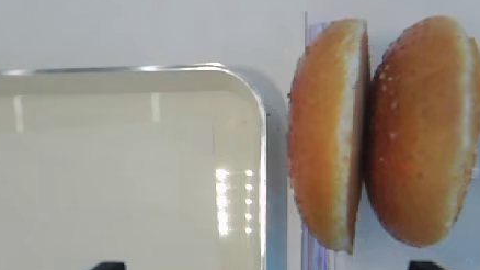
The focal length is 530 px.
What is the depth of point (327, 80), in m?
0.184
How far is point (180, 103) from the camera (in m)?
0.298
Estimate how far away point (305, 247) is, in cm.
29.3
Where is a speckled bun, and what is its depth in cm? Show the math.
Pixel: (423, 130)
Endpoints: (411, 244), (435, 16)
Span in the image = sqrt((435 - 411)^2 + (244 - 16)^2) = 229 px
Actual span: about 8.7 cm
Distance from the camera = focal length * actual span / span in the image = 530 * 8.7 / 229 = 20.1 cm
